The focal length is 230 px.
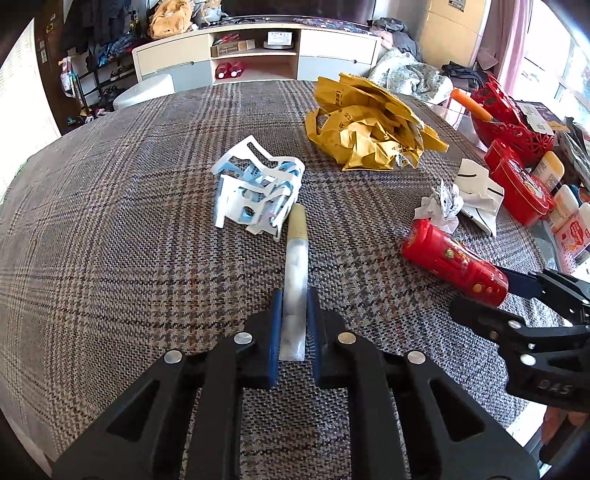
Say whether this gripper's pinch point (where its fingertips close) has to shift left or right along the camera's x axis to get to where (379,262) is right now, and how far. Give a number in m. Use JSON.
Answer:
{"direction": "right", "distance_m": 0.057}

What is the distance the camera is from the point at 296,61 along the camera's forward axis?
1.05 metres

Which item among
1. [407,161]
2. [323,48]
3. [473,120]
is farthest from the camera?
[323,48]

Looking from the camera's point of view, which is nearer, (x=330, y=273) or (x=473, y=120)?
(x=330, y=273)

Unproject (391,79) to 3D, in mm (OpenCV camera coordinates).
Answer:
(612, -999, 1088)

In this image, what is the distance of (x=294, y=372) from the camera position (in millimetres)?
105

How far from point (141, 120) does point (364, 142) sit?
31.3 centimetres

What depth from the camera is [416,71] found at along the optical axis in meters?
1.06

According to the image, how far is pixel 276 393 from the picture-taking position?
0.10 metres

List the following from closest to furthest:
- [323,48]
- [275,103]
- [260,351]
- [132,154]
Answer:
[260,351], [132,154], [275,103], [323,48]

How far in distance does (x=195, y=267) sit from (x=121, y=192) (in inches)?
4.81

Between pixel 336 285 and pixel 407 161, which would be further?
pixel 407 161

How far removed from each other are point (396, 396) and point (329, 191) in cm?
15.0

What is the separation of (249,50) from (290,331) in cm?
153.2

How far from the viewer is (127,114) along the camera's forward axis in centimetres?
26.7

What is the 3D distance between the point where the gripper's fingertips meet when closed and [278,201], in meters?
0.06

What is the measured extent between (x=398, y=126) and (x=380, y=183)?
0.185ft

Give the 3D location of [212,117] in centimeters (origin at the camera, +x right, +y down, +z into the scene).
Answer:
(-10.3, -15.0, 24.2)

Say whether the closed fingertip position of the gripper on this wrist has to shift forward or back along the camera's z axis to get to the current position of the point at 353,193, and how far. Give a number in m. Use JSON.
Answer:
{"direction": "forward", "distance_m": 0.049}

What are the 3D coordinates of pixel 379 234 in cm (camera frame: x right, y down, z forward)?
(6.1, -0.2, 15.7)

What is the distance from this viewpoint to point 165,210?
0.16m

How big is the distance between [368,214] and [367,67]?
1.45m

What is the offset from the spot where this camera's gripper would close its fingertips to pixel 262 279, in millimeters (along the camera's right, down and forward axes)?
(-19, -10, 3)

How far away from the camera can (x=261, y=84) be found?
315mm

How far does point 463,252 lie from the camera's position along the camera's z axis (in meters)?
0.12

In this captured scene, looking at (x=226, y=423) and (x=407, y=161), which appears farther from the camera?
(x=407, y=161)

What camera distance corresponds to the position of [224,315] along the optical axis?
0.12 meters
